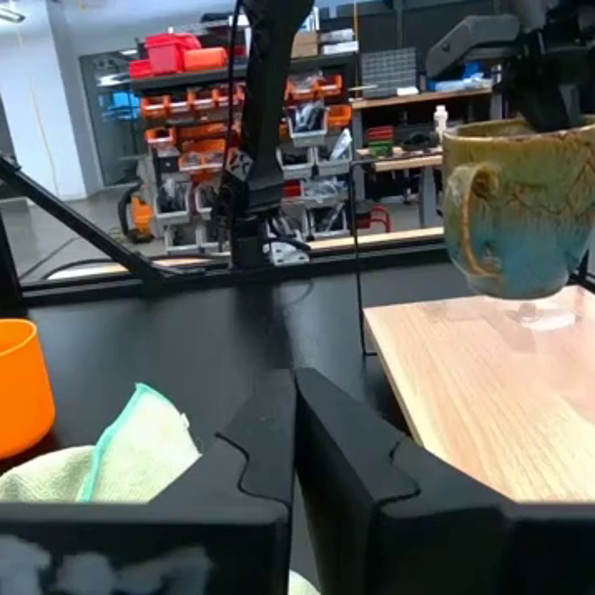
Question: How far are the pincers' tips from the handle at (462,200) in mm? Tell me briefly.
Answer: 287 mm away.

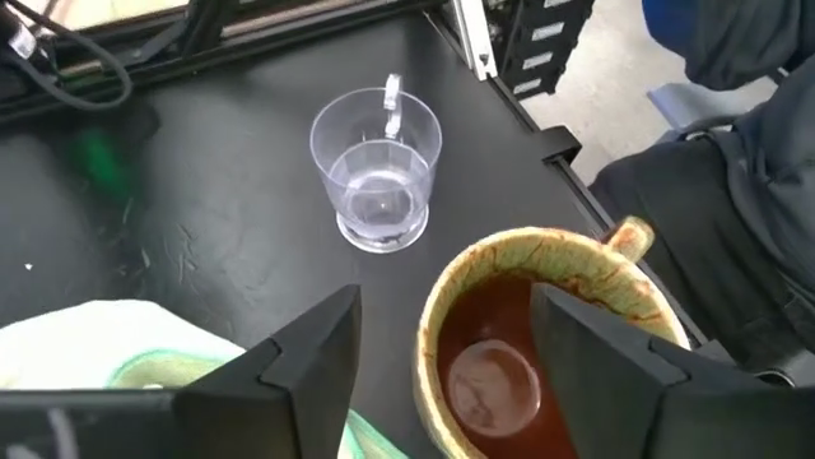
Question: How far are the pincers' tips from the brown mug at (492,386) in mm? Tell me briefly.
Answer: 160 mm away.

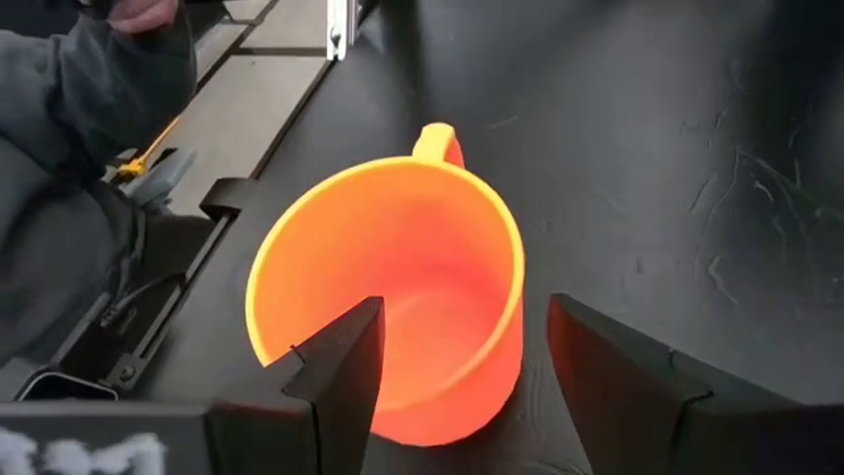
Question: How far are the pincers' tips from the cup at (462,317) in mm? Tell me briefly.
Answer: 95 mm away.

